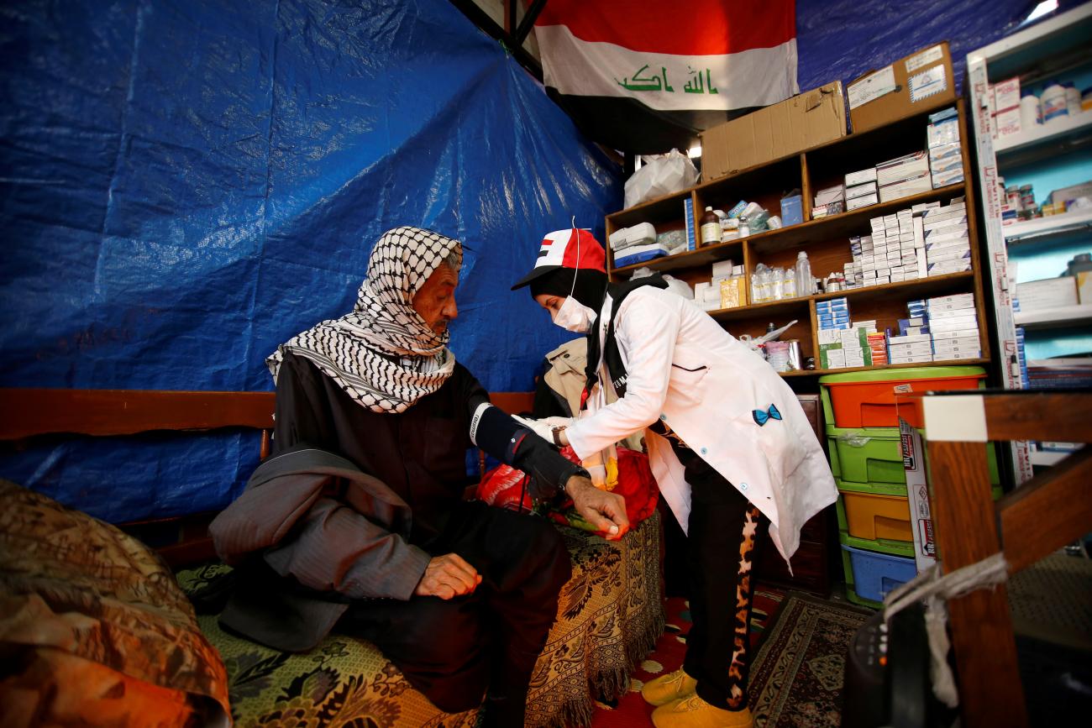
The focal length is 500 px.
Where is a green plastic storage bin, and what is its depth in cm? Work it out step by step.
Location: (879, 458)
Edges: (826, 451), (997, 470)
Apparent size = √((997 - 826)² + (470 - 451)²) = 172 px
True size ≈ 42.9 cm
Depth = focal length · true size / apparent size = 500 · 42.9 / 172 = 124.7 cm
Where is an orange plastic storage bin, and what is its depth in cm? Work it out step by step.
Location: (884, 389)
Edges: (823, 406), (985, 374)
Apparent size = √((985 - 823)² + (406 - 374)²) = 165 px
True size ≈ 41.1 cm
Depth = focal length · true size / apparent size = 500 · 41.1 / 165 = 124.5 cm
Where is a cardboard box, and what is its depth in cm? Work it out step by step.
Location: (774, 131)
Edges: (701, 160), (844, 104)
Apparent size = √((844 - 701)² + (160 - 104)²) = 154 px
True size ≈ 46.1 cm
Depth = focal length · true size / apparent size = 500 · 46.1 / 154 = 149.7 cm
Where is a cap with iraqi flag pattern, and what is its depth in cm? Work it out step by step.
Location: (567, 254)
Edges: (512, 286), (600, 243)
Apparent size = √((600 - 512)² + (286 - 243)²) = 98 px
True size ≈ 19.8 cm
Depth = focal length · true size / apparent size = 500 · 19.8 / 98 = 101.0 cm
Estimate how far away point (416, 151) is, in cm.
111.5
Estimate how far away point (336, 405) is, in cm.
72.7
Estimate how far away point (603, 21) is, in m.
1.55
